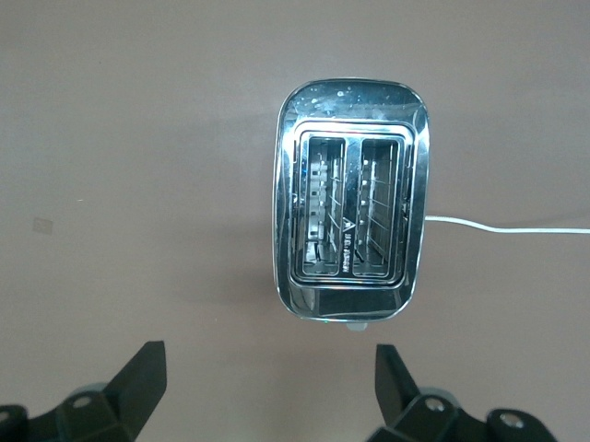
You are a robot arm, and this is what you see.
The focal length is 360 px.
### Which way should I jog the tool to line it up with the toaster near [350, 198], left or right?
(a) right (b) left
(a)

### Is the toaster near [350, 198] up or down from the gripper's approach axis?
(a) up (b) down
(a)

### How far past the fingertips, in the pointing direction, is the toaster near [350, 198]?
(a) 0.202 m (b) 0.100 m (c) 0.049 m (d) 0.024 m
(a)

